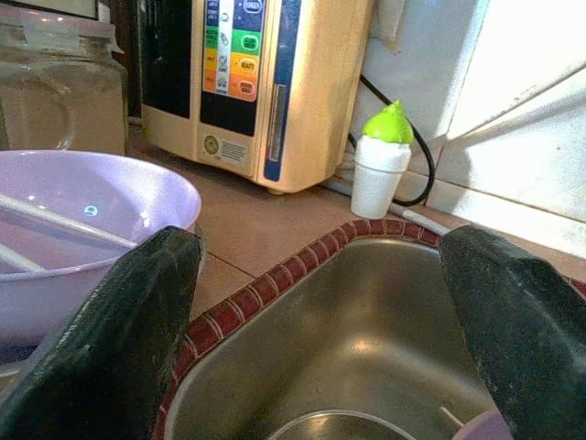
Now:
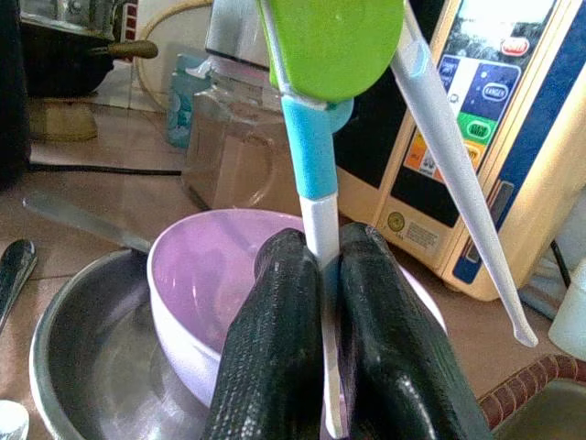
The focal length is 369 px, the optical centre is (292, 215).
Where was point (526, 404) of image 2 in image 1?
[328, 259]
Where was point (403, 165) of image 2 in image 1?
[203, 90]
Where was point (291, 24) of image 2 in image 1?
out of view
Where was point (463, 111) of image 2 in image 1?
[235, 27]
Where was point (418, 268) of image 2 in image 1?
[242, 182]
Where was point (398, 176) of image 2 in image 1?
[202, 101]
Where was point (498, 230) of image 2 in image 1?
[284, 127]
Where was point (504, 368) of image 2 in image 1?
[309, 238]
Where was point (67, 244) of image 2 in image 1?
out of view
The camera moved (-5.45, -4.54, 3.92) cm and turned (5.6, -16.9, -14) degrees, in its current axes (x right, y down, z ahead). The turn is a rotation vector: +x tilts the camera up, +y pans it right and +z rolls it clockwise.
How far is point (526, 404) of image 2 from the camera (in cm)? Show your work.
Match in image 1: (328, 259)
Lens distortion: small
Corrected for the turn = (328, 259) rotated by (-5.6, 16.9, 14) degrees = (427, 323)
Parallax in x = 427 − 526 = -99 px
Pixels from centre = 427 − 292 = 135 px
Depth = (focal length × move right − pixels from centre × move ahead) ÷ parallax = (369 × (-5.45) − 135 × 3.92) ÷ (-99) = (-2011.05 − 529.2) ÷ (-99) = -2540.25 ÷ (-99) = 25.7 cm
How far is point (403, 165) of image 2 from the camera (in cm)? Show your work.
Match in image 1: (203, 90)
Lens distortion: small
Corrected for the turn = (203, 90) rotated by (-5.6, 16.9, 14) degrees = (340, 127)
Parallax in x = 340 − 403 = -63 px
Pixels from centre = 340 − 292 = 48 px
Depth = (focal length × move right − pixels from centre × move ahead) ÷ parallax = (369 × (-5.45) − 48 × 3.92) ÷ (-63) = (-2011.05 − 188.16) ÷ (-63) = -2199.21 ÷ (-63) = 34.9 cm
